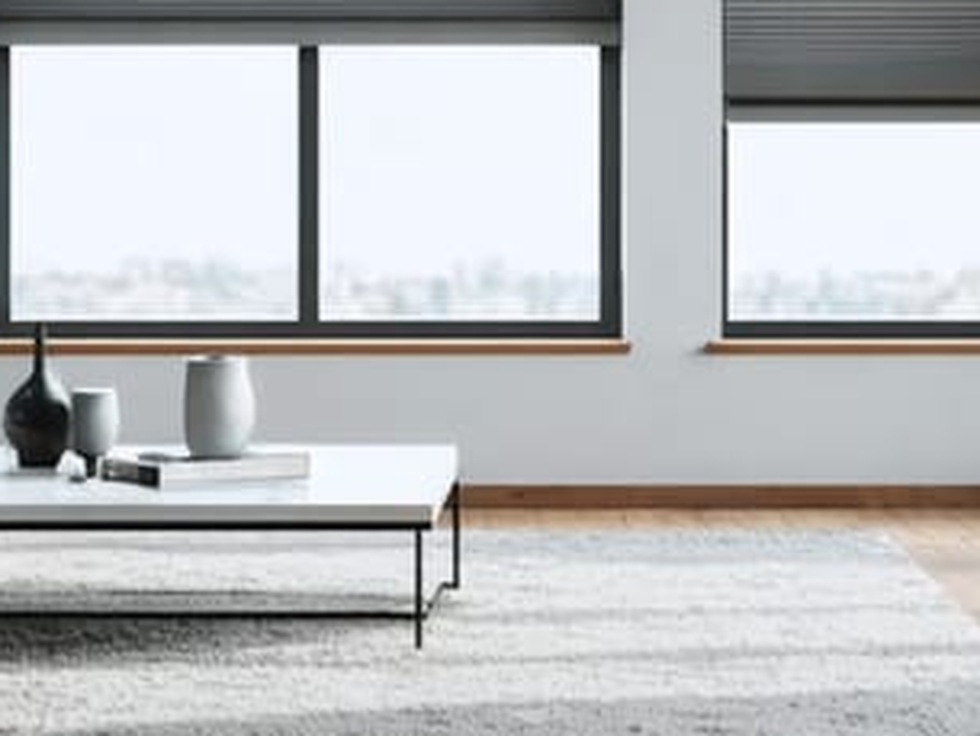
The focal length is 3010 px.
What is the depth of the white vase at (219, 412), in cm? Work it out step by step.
Endpoints: (219, 354), (219, 459)
True span ≈ 20.2 cm
Span in the image = 459 − 354 = 105 px
Depth = focal length × true span ÷ span in the image = 3010 × 20.2 ÷ 105 = 579.1 cm
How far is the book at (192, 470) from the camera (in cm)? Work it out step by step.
Endpoints: (98, 471), (311, 468)
True span ≈ 39.8 cm
Span in the image = √((311 − 98)² + (471 − 468)²) = 213 px
Depth = focal length × true span ÷ span in the image = 3010 × 39.8 ÷ 213 = 562.4 cm
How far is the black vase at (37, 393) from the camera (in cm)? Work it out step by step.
Endpoints: (36, 326), (36, 469)
True span ≈ 27.6 cm
Span in the image = 469 − 326 = 143 px
Depth = focal length × true span ÷ span in the image = 3010 × 27.6 ÷ 143 = 581.0 cm
